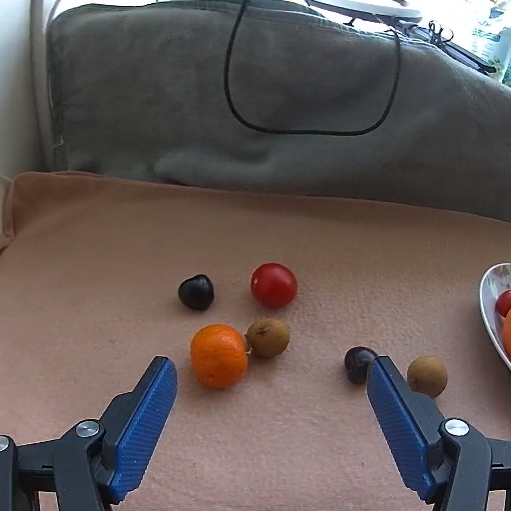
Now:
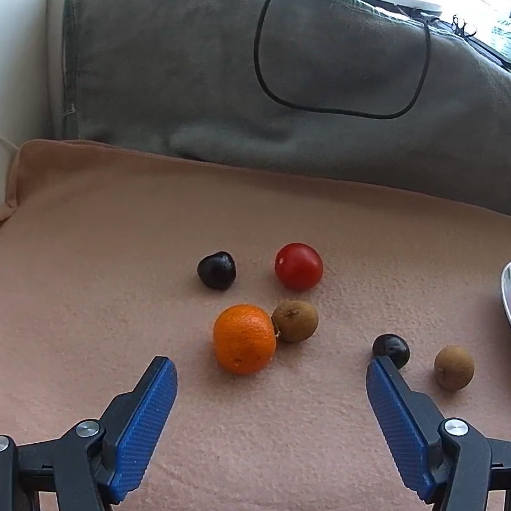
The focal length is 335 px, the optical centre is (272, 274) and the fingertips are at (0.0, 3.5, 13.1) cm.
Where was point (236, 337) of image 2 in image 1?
[209, 355]
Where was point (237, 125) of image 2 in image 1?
[215, 149]
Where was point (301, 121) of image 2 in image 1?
[277, 142]
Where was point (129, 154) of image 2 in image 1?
[115, 182]
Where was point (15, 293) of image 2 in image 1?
[14, 318]
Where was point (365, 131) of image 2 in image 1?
[341, 147]
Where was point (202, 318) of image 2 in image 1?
[183, 337]
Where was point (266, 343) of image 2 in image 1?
[237, 360]
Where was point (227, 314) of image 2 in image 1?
[202, 333]
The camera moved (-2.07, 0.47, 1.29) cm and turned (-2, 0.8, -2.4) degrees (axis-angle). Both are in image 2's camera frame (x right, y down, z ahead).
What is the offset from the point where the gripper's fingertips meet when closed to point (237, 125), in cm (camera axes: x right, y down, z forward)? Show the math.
Same point in image 1: (215, 149)
Lens distortion: significant, but it mostly cancels in the depth
Corrected for the turn = (215, 149) rotated by (2, -0.8, 2.4) degrees = (215, 133)
Disparity in x = 215 - 237 = -22 px
Pixels from centre = 215 - 272 = -57 px
Depth = (focal length * move right - pixels from centre * move ahead) / disparity = (335 * (-2.07) - (-57) * 1.29) / (-22) = (-693.45 - (-73.53)) / (-22) = -619.92 / (-22) = 28.2 cm
Right of the camera: about -3.2 cm
Down from the camera: about -13.5 cm
From the fingertips = (right, down, depth) - fingertips = (-3.2, -13.5, 28.2) - (0.0, 3.5, 13.1) = (-3.2, -17.0, 15.1) cm
Is that point where the fingertips would close? no
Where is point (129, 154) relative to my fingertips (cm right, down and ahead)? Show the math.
Same point in image 1: (115, 182)
Lens distortion: too large to triangulate
Depth: about 27.9 cm
Right of the camera: about -13.4 cm
Down from the camera: about -11.2 cm
From the fingertips = (right, down, depth) - fingertips = (-13.4, -11.2, 27.9) - (0.0, 3.5, 13.1) = (-13.4, -14.7, 14.8) cm
Is that point where the fingertips would close? no
